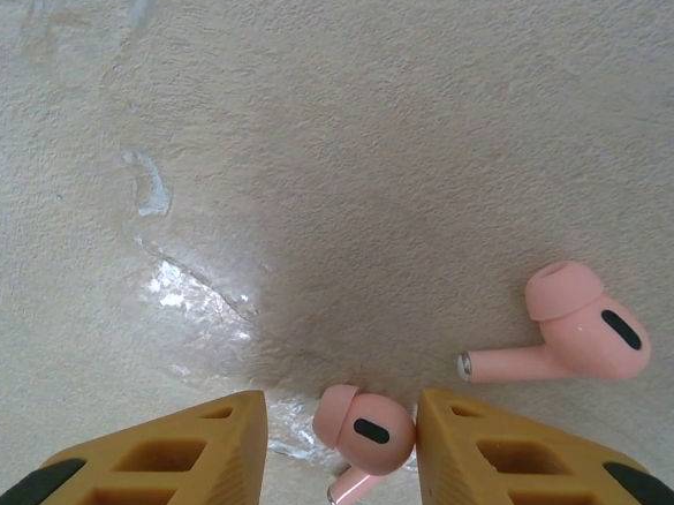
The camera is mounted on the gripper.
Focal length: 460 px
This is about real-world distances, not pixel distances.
Between the point at (54, 231) and the point at (206, 123), the distance is 0.046 meters.
Between the point at (482, 299) and the point at (61, 270), the distance is 0.096 meters.
Between the point at (381, 190) and the point at (661, 73), the distance is 0.051 meters.
The point at (61, 270) is at a depth of 0.107 meters.
The point at (123, 379) appears at a camera distance of 0.113 meters.
The point at (661, 73) sits 0.075 meters from the camera.
Judging by eye, the point at (381, 190) is 0.088 meters from the camera.
